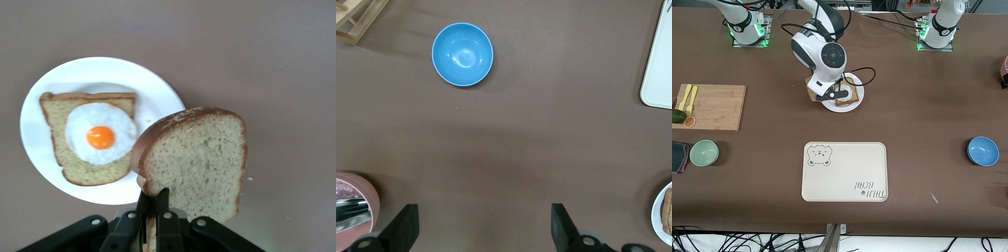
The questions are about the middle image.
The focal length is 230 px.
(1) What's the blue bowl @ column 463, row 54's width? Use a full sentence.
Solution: The blue bowl @ column 463, row 54 is roughly 13.6 cm across.
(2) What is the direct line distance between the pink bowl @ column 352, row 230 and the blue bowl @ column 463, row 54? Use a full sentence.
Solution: The Euclidean distance from the pink bowl @ column 352, row 230 to the blue bowl @ column 463, row 54 measures 53.3 cm.
